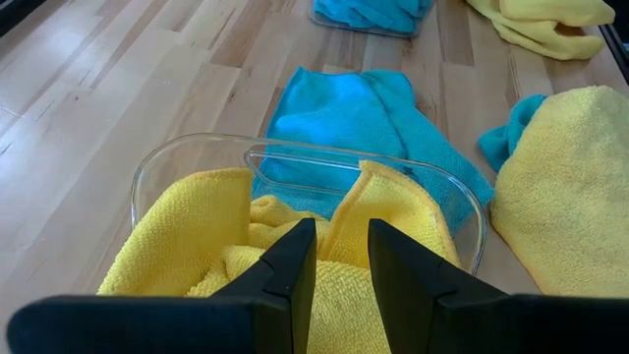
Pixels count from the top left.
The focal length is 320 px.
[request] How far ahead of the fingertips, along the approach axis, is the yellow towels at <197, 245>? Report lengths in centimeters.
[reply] ~4 cm
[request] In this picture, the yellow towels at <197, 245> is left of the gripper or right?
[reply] left
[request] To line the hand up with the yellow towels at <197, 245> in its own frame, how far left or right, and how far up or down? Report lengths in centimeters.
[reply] left: 7 cm / down: 3 cm
